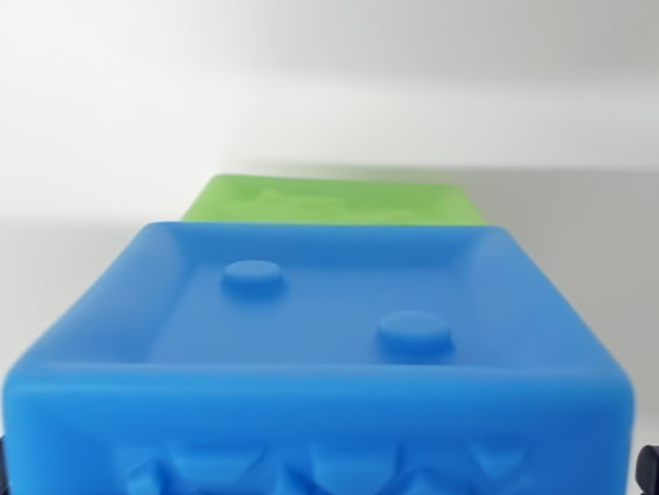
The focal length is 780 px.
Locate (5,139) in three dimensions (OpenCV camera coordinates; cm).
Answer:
(-6.8, -2.3, 16.5)

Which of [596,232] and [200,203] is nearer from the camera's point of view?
[200,203]

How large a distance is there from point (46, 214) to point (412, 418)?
0.409 ft

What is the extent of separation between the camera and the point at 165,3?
15.7 centimetres

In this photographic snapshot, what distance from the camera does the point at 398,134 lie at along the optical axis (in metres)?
0.163

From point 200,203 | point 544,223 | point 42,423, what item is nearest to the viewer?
point 42,423

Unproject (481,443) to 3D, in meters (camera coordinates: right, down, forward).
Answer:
(0.013, 0.017, 0.067)

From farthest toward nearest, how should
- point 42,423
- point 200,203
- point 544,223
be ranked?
point 544,223 > point 200,203 > point 42,423

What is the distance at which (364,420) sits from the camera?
0.067 metres

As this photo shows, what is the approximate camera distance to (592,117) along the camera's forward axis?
16.1 cm

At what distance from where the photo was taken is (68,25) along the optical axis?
6.23 inches

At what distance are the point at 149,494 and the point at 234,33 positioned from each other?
111mm

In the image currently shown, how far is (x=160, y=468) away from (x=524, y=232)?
0.385 ft

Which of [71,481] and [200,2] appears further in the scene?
[200,2]

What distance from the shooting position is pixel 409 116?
0.530 ft

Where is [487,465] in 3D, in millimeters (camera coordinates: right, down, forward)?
(14, 19, 68)

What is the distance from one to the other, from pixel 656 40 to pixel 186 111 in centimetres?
9.6

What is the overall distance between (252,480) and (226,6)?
11.2 centimetres

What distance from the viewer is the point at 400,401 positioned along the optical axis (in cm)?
6.7

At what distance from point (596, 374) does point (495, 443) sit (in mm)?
11

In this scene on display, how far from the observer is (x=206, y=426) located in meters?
0.067

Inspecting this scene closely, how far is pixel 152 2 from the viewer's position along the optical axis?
15.7 cm

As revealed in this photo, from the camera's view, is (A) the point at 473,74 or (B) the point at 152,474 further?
(A) the point at 473,74
